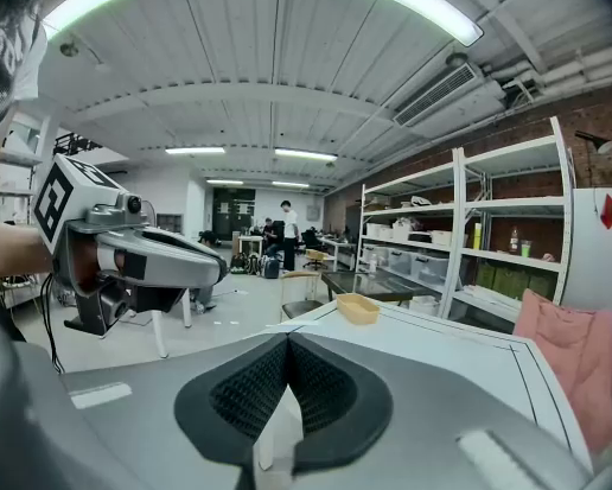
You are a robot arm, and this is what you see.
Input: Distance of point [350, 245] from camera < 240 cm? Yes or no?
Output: No
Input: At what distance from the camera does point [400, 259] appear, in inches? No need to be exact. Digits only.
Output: 89
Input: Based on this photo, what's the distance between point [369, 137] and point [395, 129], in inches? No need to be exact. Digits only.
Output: 21
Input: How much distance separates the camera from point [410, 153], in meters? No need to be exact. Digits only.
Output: 2.88
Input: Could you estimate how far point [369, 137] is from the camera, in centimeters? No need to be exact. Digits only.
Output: 311
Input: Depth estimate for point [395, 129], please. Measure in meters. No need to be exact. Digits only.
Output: 2.70
